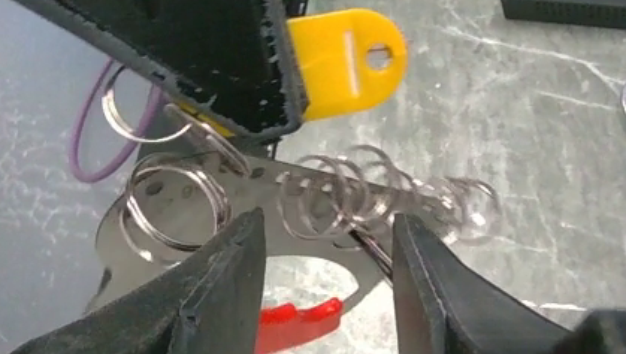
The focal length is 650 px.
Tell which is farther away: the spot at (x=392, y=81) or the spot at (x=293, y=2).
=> the spot at (x=293, y=2)
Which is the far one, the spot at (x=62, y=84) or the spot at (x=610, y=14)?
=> the spot at (x=62, y=84)
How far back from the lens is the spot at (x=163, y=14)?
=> 121 mm
